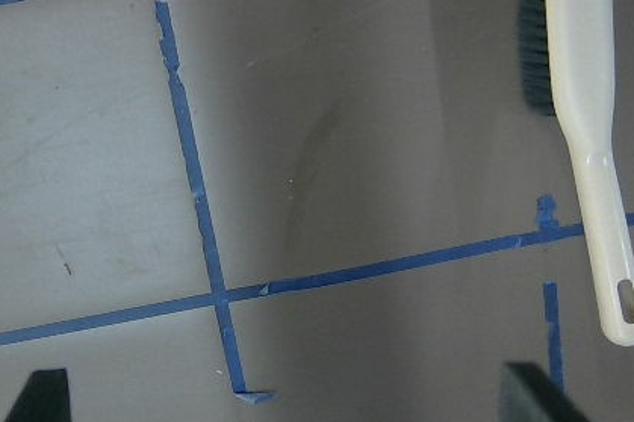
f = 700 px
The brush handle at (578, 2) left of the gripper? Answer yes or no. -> no
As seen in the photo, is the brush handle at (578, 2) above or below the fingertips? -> above
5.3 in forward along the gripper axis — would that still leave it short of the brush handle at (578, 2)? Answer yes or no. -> yes
